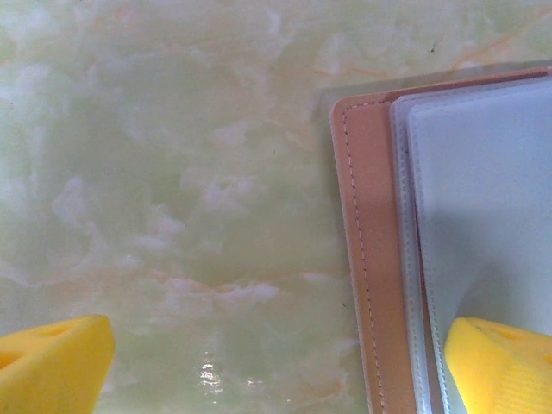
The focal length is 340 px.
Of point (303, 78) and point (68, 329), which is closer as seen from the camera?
point (68, 329)

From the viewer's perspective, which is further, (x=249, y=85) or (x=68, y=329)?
(x=249, y=85)

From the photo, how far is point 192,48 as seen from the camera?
0.104m

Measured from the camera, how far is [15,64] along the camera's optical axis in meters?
0.108

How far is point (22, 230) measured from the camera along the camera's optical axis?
0.108 metres

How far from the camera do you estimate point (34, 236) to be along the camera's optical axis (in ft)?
0.354

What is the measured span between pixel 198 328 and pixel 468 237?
0.269 feet

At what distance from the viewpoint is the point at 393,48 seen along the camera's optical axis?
100mm

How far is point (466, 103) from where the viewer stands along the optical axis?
0.087 metres

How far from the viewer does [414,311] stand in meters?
0.095

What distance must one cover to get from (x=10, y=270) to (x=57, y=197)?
0.094 ft

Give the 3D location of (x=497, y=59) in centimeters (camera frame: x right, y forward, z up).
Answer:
(6.5, 9.8, 4.3)

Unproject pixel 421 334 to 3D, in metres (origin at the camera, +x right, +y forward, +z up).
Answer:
(0.042, 0.098, -0.037)

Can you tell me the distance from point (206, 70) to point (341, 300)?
0.267ft

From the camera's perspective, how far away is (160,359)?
0.106 meters

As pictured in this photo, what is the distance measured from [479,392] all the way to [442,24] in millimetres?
99

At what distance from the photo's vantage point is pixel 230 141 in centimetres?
10.4

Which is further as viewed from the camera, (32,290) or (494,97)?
(32,290)

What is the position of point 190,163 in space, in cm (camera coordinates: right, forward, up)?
(-2.6, 10.5, 1.3)

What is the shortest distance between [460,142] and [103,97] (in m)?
0.105

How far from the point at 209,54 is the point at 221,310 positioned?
3.11 inches
